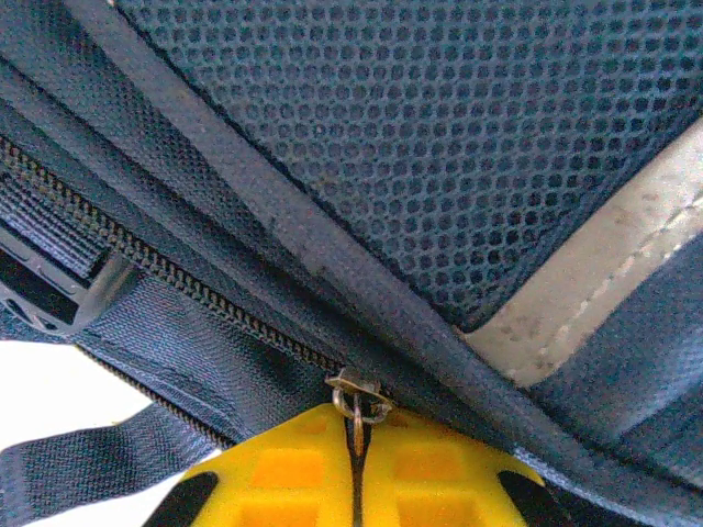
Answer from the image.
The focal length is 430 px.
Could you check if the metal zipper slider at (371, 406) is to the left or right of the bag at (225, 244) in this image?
right
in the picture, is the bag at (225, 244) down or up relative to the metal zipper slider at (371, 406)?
up
